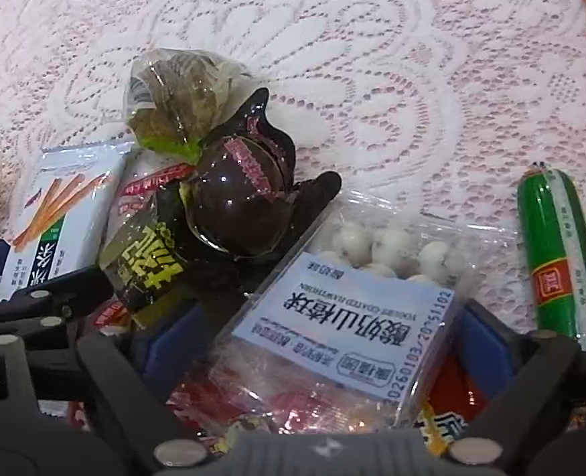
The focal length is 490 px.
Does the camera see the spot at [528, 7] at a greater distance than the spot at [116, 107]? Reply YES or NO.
NO
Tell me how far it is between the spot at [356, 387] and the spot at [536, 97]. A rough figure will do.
about 157 millimeters
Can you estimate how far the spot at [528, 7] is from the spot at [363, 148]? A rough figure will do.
about 130 millimeters
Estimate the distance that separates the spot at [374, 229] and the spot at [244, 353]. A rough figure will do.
about 71 millimeters
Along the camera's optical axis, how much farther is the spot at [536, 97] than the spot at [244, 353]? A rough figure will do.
about 51 millimeters
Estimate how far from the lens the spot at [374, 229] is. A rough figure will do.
about 190 millimeters
